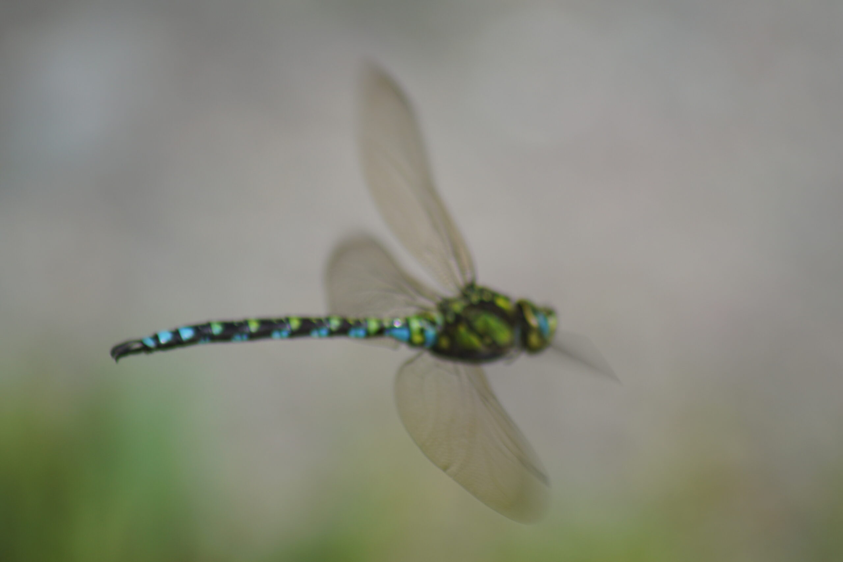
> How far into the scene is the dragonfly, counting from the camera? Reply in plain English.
Approximately 0.161 metres.
